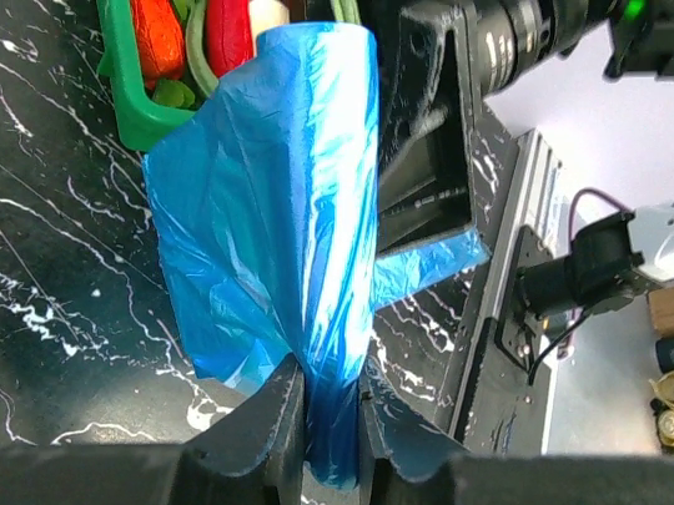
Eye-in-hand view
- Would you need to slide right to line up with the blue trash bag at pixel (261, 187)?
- nope
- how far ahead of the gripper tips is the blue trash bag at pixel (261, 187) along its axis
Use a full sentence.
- The axial distance from the jaws to the blue trash bag at pixel (261, 187) is 0.021 metres.
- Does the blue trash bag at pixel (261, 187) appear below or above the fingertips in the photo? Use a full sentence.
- The blue trash bag at pixel (261, 187) appears above the fingertips in the photo.
